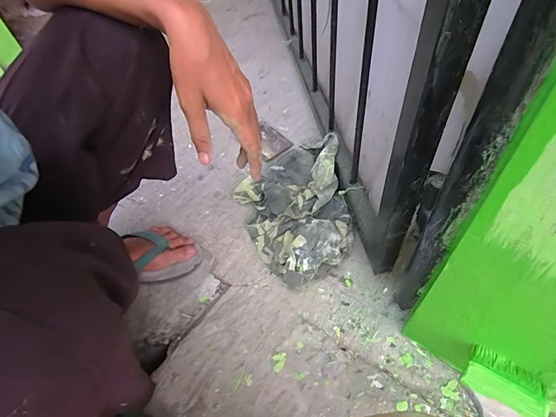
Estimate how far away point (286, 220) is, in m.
0.559
